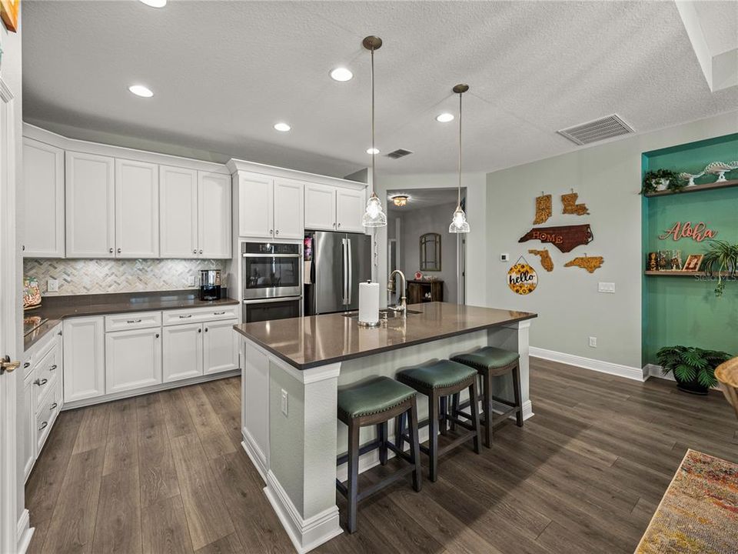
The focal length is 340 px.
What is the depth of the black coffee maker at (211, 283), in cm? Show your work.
Endpoints: (210, 269), (210, 301)
Actual size ≈ 37.9 cm
Apparent size = 301 − 269 = 32 px
Depth = focal length × actual size ÷ apparent size = 340 × 37.9 ÷ 32 = 402.7 cm
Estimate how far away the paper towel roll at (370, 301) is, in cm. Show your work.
Endpoints: (369, 282), (368, 326)
Actual size ≈ 31.5 cm
Apparent size = √((369 − 368)² + (326 − 282)²) = 44 px
Depth = focal length × actual size ÷ apparent size = 340 × 31.5 ÷ 44 = 243.4 cm
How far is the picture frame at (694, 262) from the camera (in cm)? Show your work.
Endpoints: (682, 271), (703, 254)
Actual size ≈ 28.4 cm
Apparent size = √((703 − 682)² + (271 − 254)²) = 27 px
Depth = focal length × actual size ÷ apparent size = 340 × 28.4 ÷ 27 = 357.6 cm
